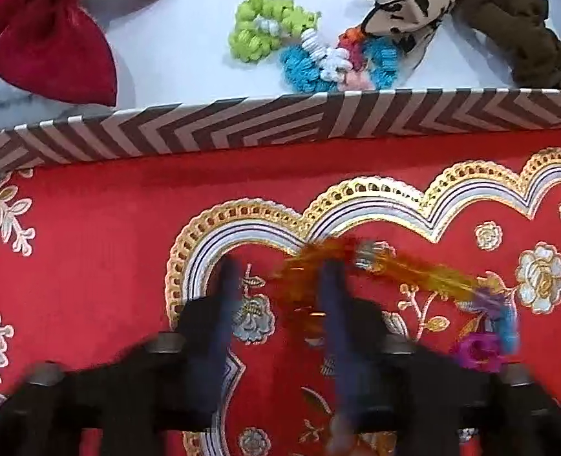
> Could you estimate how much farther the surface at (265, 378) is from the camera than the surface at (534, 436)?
approximately 6.9 centimeters
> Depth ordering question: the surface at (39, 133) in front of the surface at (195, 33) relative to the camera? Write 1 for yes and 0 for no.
1
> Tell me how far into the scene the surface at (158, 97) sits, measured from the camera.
approximately 14.4 centimeters
